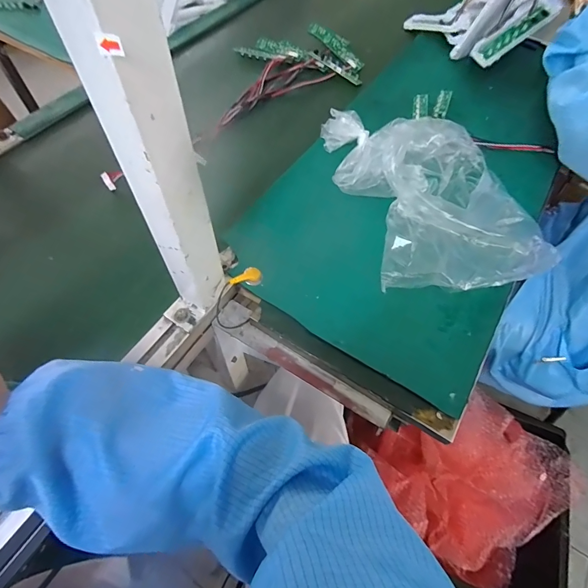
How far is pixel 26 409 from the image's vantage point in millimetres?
265

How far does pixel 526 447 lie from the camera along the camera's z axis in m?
0.858

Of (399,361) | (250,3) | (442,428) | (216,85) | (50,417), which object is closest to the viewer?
(50,417)

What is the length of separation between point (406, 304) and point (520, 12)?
0.542 metres

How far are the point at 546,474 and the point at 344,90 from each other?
93.0 centimetres

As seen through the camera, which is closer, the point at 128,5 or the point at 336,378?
the point at 128,5

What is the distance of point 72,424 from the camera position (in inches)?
11.00

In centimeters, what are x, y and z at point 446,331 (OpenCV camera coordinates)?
(18.1, 4.4, 43.0)

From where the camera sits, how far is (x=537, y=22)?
58.8cm

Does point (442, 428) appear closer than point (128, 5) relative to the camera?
No

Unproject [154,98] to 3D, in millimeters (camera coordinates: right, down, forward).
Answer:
(-87, -122, 227)

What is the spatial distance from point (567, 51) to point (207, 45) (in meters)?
0.627

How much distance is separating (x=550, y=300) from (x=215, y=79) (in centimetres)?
73.6

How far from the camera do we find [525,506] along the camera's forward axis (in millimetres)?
796

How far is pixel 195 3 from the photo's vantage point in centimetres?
83.9

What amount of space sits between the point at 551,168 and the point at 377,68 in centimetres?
36.2

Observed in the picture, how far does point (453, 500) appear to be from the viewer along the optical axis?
2.722ft

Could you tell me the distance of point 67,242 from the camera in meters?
0.482

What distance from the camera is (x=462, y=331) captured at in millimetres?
429

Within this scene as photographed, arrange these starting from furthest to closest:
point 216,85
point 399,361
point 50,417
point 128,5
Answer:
point 216,85 > point 399,361 > point 50,417 > point 128,5

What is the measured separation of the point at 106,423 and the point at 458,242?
426 millimetres

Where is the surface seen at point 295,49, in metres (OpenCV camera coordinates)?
(0.002, -0.470, 0.699)

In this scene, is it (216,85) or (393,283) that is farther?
(216,85)
